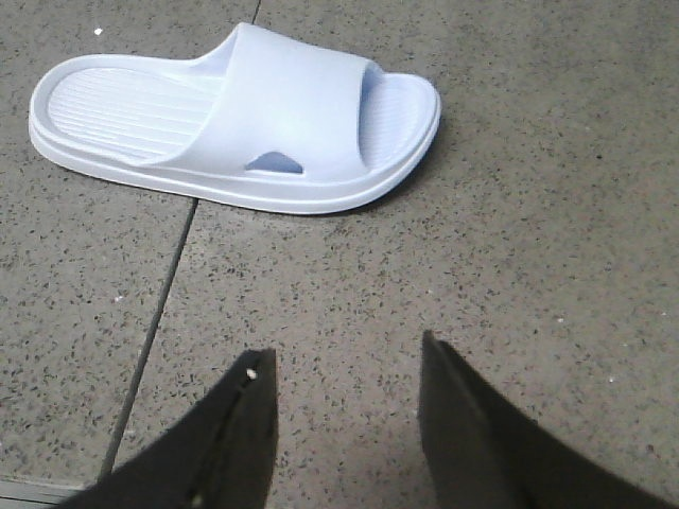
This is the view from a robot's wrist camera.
Along the viewing direction, how far away is the surface at (73, 278), in cm? Number only.
27.3

Which is nearer in depth, the surface at (50, 374) or the surface at (467, 56)?
surface at (50, 374)

Camera distance of the surface at (422, 271), in cm? Number only.
27.7

The surface at (68, 485) and the surface at (296, 297): which is further from the camera?
surface at (296, 297)

Is the surface at (407, 168) more distant from the camera than 50cm?
Nope.

how far between the surface at (73, 278) and the surface at (50, 374)
Answer in cm. Number only.
5.1

